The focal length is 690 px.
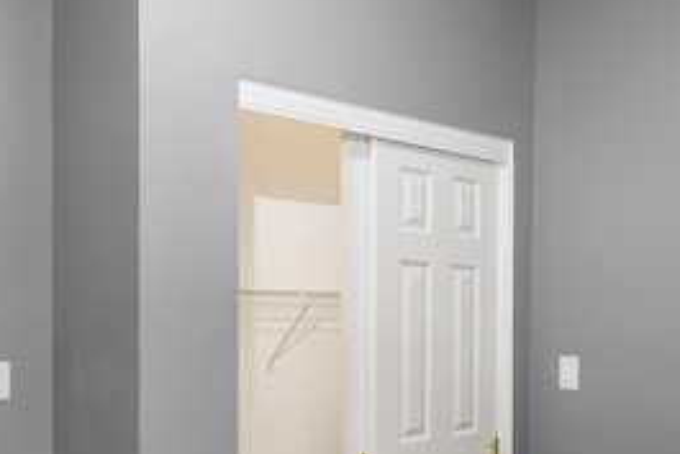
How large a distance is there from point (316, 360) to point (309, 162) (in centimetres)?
87

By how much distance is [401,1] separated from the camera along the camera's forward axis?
249 cm

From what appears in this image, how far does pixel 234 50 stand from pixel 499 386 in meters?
1.59

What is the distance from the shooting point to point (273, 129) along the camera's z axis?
117 inches

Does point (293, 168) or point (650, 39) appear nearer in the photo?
point (650, 39)

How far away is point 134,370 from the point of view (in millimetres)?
1778

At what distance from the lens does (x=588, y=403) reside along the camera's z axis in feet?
8.37

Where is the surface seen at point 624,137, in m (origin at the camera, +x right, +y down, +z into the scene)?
(1.04, -0.30, 2.61)

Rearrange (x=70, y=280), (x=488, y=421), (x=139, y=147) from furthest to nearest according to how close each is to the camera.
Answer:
(x=488, y=421), (x=70, y=280), (x=139, y=147)

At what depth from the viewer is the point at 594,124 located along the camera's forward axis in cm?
271

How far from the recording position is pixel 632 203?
255 centimetres

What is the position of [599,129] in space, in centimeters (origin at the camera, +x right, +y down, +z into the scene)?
(98, -34, 269)

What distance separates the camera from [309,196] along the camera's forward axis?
10.1ft

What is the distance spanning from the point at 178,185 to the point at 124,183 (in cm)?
15

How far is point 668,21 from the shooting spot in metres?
2.53

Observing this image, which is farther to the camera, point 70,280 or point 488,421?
point 488,421

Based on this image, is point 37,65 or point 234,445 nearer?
point 234,445

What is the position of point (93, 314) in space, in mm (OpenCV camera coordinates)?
(-738, 272, 2030)

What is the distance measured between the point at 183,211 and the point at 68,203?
0.57 meters

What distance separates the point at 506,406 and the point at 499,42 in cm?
142

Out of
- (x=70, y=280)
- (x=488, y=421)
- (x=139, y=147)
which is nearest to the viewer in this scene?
(x=139, y=147)

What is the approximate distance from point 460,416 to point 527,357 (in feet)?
1.43

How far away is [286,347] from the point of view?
2911mm
